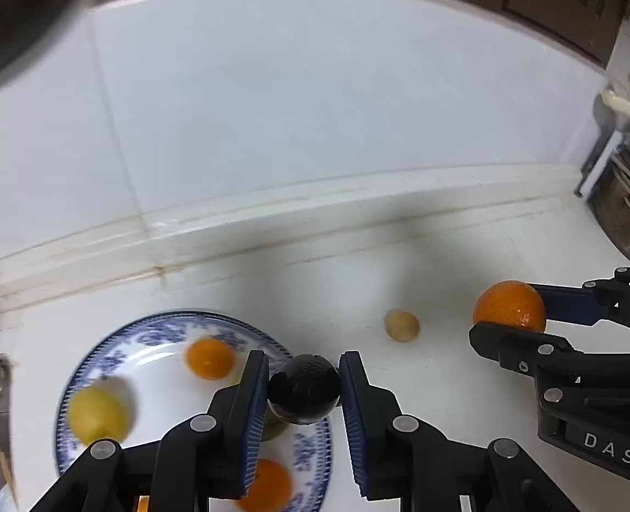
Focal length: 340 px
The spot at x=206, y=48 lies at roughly 0.190 meters from the camera.
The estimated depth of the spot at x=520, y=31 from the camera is 0.245 meters.
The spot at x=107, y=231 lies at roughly 0.268 meters from the camera.
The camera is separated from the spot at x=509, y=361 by 0.131 meters.
